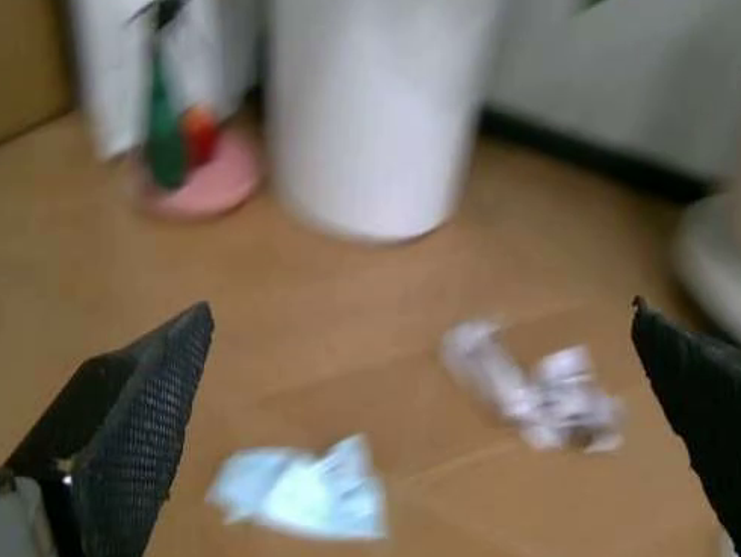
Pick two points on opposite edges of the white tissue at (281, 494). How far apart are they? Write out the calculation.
Real size ≈ 17.6 cm
Edges: (211, 501), (381, 485)
Apparent size = √((381 − 211)² + (501 − 485)²) = 171 px
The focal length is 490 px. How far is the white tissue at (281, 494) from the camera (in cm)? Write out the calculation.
Distance = focal length × real size / apparent size = 490 × 17.6 / 171 = 50.4 cm
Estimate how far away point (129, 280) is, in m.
0.679
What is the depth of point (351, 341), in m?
0.666
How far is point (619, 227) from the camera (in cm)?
98.4
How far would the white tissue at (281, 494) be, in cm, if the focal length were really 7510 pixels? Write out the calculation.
Distance = focal length × real size / apparent size = 7510 × 17.6 / 171 = 773.0 cm
